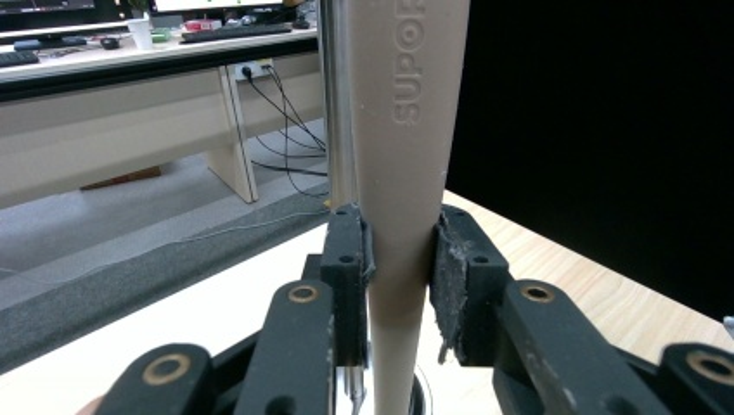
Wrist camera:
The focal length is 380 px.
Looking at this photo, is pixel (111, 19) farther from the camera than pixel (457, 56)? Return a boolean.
True
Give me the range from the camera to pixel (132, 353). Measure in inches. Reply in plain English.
It's roughly 16.2 inches from the lens.
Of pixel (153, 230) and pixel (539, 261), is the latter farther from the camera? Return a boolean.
False
